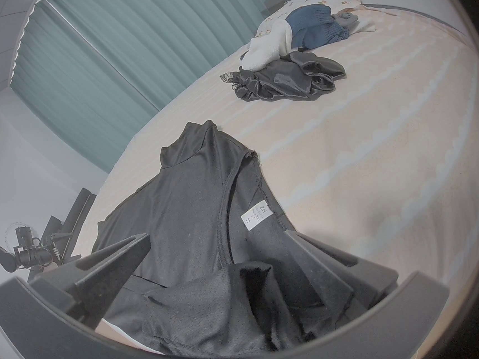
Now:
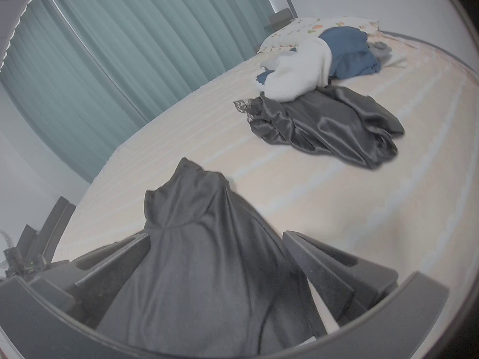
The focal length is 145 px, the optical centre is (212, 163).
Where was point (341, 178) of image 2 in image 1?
[288, 109]
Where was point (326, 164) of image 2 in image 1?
[280, 104]
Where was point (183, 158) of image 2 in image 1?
[188, 122]
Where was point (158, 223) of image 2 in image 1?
[170, 164]
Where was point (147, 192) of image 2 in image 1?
[162, 148]
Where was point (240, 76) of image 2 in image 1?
[237, 59]
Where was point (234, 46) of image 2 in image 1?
[234, 32]
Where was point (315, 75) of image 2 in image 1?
[276, 47]
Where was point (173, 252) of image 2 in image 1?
[179, 175]
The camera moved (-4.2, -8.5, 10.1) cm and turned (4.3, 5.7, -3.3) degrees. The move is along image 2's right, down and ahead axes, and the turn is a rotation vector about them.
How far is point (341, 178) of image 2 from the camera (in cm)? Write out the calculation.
Match in image 1: (288, 109)
Lens distortion: too large to triangulate
Estimated depth ≈ 13.6 cm
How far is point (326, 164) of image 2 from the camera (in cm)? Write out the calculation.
Match in image 1: (280, 104)
Lens distortion: too large to triangulate
Estimated depth ≈ 15.9 cm
